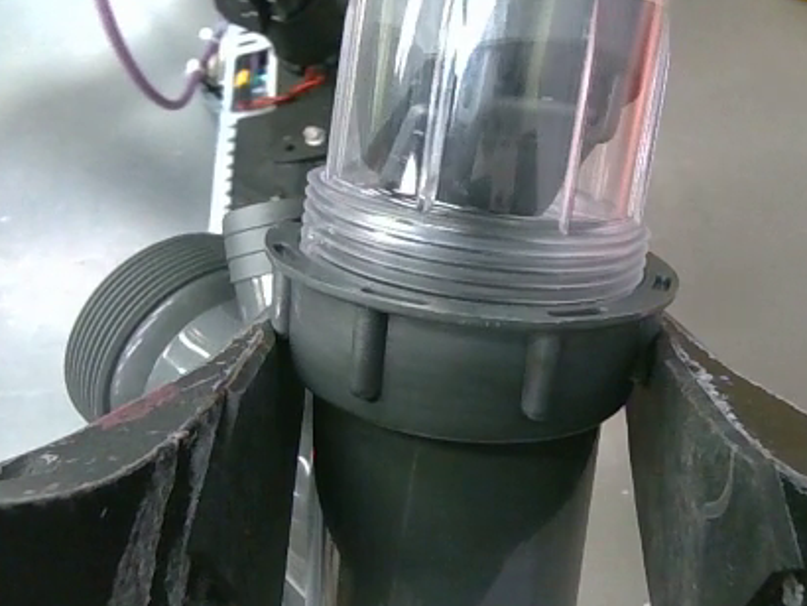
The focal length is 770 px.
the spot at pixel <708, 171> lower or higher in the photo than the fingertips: Higher.
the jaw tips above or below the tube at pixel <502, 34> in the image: Below.
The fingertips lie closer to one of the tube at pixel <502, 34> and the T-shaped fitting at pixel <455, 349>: the T-shaped fitting.
